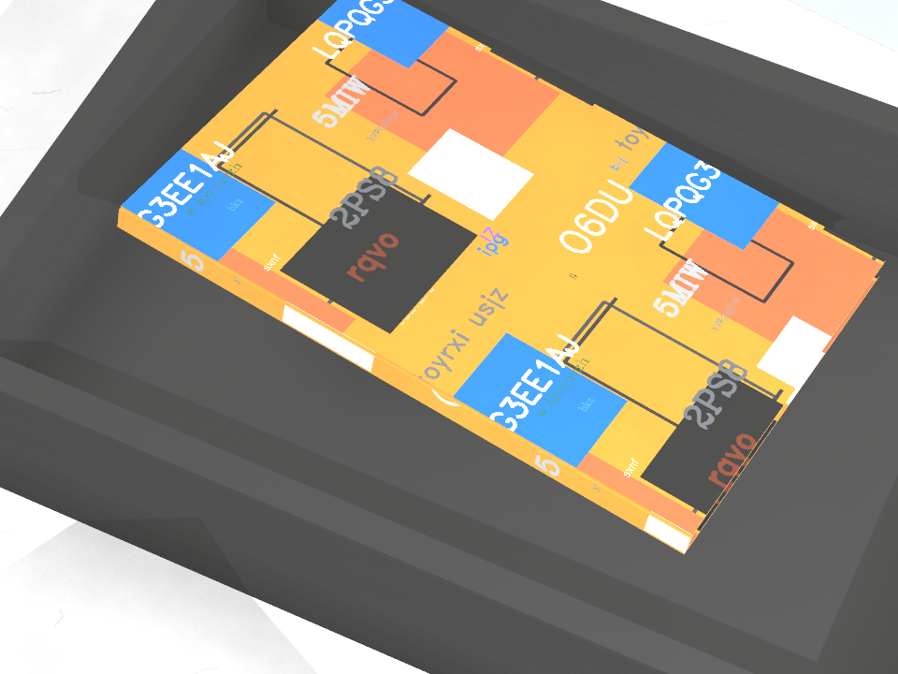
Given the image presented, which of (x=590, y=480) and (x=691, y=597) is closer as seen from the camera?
(x=590, y=480)

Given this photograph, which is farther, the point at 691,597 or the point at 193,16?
the point at 193,16

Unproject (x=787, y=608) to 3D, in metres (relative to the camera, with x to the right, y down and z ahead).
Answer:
(0.124, 0.100, 0.925)

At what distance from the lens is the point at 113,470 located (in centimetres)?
89.7

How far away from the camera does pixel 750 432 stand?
881 mm

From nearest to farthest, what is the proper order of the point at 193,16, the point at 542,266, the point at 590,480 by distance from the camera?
the point at 590,480 → the point at 542,266 → the point at 193,16

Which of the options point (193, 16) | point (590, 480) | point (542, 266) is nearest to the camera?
point (590, 480)

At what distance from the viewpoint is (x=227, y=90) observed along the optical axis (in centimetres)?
105.8

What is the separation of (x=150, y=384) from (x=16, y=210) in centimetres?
9.0

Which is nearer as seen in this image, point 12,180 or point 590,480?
point 590,480

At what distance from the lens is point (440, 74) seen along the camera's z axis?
975mm

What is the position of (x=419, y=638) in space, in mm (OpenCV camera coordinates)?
(-10, 107, 893)

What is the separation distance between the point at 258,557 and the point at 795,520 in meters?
0.203

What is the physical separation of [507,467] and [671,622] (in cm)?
8.8

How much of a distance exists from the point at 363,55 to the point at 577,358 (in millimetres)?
163

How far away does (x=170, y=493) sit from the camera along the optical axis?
0.891 meters

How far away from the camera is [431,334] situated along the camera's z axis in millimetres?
887

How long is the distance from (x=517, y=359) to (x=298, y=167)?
0.378ft

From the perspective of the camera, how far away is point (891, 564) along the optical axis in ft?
3.072

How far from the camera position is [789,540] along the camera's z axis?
94.1 centimetres

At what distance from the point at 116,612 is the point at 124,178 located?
179 mm

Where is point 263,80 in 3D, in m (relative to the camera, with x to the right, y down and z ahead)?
(-0.070, -0.097, 0.957)

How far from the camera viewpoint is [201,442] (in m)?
0.877
